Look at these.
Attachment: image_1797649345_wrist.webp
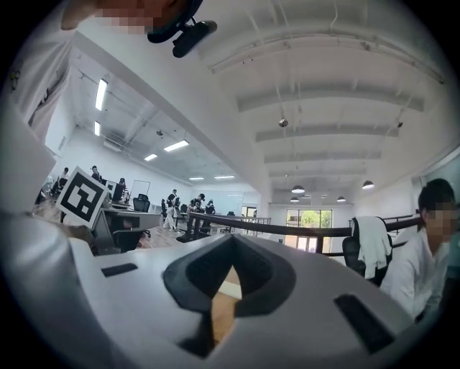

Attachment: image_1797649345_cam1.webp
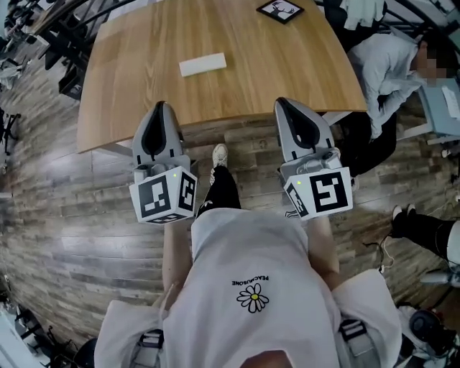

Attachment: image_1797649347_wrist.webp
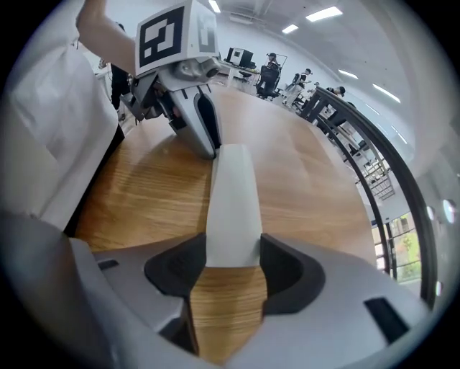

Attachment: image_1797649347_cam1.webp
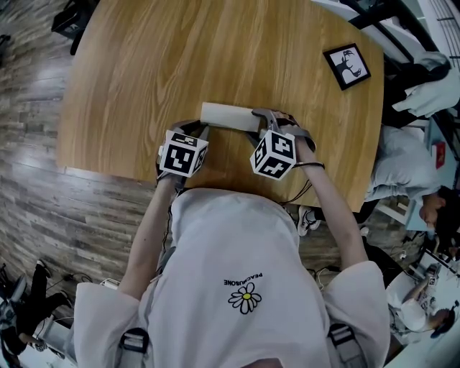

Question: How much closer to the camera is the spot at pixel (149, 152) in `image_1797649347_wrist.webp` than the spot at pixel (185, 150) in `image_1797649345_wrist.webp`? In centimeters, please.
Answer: 447 centimetres.

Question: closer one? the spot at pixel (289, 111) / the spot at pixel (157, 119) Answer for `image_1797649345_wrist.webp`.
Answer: The spot at pixel (289, 111).

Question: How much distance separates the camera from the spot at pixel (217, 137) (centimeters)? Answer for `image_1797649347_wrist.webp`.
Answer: 16 centimetres.

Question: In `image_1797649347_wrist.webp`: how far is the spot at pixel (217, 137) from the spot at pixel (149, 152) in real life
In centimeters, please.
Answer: 12 centimetres.

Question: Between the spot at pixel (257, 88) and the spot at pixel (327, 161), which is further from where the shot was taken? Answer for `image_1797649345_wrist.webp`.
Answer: The spot at pixel (327, 161).

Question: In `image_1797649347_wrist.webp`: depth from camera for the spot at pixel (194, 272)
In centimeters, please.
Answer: 7 centimetres.

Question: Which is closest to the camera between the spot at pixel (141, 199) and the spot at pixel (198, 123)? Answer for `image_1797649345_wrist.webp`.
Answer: The spot at pixel (198, 123).

